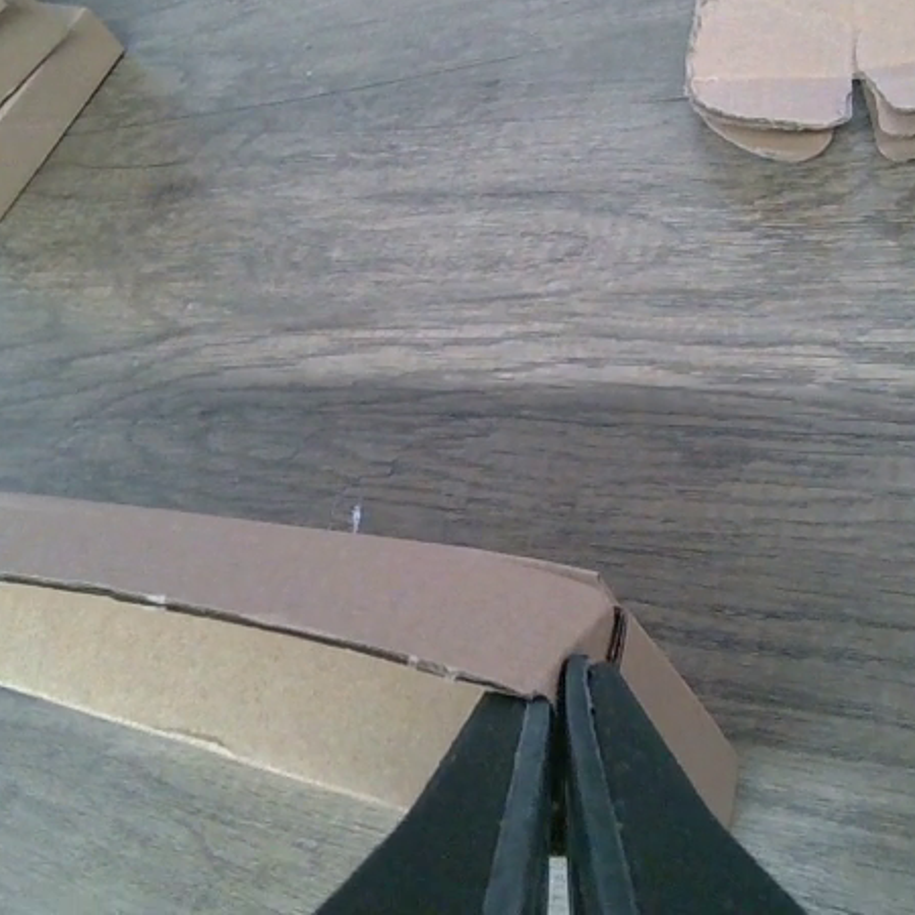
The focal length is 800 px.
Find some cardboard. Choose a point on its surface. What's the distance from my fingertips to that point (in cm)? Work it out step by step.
Where the fingertips would meet: at (556, 713), depth ≈ 9.5 cm
Cardboard: at (328, 659), depth ≈ 10.8 cm
Forward = object depth - fingertip depth = 10.8 - 9.5 = 1.3 cm
Right of the fingertips ≈ -3.1 cm
Down from the fingertips ≈ -0.3 cm
Total distance = √(forward² + right² + down²) = √(1.3² + (-3.1)² + (-0.3)²) = 3.4 cm
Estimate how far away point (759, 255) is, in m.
0.27
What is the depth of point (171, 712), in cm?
11.6
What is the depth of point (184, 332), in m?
0.35
